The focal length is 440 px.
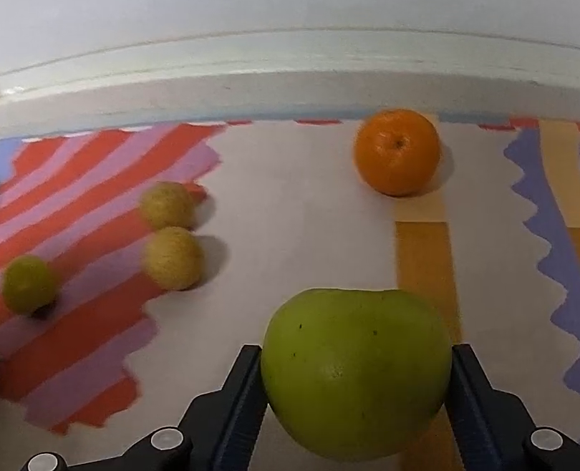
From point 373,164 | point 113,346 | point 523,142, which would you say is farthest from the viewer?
point 523,142

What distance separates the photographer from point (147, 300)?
186mm

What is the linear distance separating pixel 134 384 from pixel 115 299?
1.81 inches

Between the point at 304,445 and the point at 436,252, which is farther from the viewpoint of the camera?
the point at 436,252

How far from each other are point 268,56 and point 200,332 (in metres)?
0.161

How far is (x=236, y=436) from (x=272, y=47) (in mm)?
217

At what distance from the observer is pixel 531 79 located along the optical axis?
21.2 centimetres

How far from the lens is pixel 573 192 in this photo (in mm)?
200

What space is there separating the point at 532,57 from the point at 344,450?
0.230m

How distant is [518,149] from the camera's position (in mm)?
223

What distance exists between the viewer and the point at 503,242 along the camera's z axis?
18.5cm

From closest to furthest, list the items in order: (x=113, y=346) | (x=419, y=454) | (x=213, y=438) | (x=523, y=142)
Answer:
1. (x=213, y=438)
2. (x=419, y=454)
3. (x=113, y=346)
4. (x=523, y=142)

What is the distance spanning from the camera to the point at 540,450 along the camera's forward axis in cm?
6.5

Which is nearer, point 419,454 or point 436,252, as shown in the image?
point 419,454

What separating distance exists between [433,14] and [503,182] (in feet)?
0.331

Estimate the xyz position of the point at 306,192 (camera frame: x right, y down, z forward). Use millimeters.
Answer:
(8, -22, 222)

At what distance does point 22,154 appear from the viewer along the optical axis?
288mm

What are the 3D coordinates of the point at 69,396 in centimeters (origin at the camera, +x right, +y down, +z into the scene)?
(-9.2, 6.4, 15.6)

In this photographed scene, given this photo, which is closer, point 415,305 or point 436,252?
point 415,305

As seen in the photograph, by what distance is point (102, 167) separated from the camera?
26.2cm

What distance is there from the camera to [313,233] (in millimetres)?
203

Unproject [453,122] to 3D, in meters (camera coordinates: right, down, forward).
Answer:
(0.093, -0.065, 0.235)

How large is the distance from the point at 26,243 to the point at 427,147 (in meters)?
0.224
